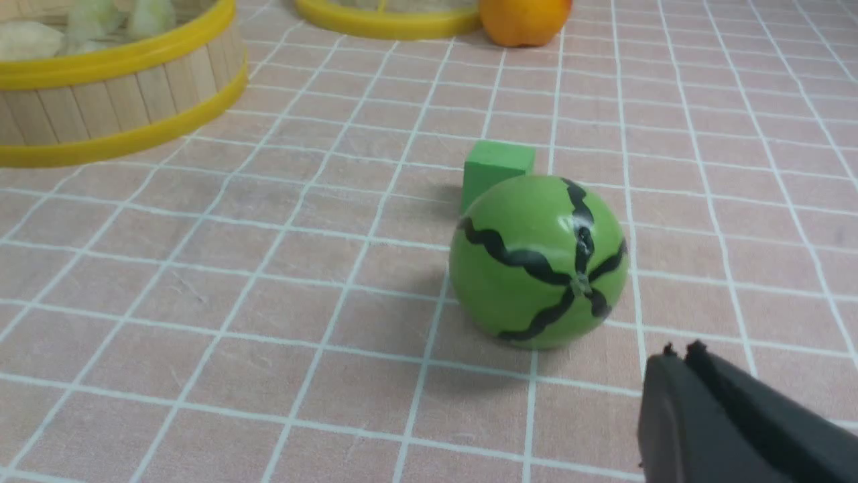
Operator: How much distance lies between the green cube at 499,162 and the watermelon ball at 537,247, point to point? Reply in plain English.
Robot: Straight line: 11.1 centimeters.
Operator: Could you tell me the width of the watermelon ball? Reply in plain English.
Robot: The watermelon ball: about 7.5 centimeters.
Operator: If I'm looking through this camera, how far away is the green cube? Reply in plain English.
Robot: 33.9 centimeters from the camera.
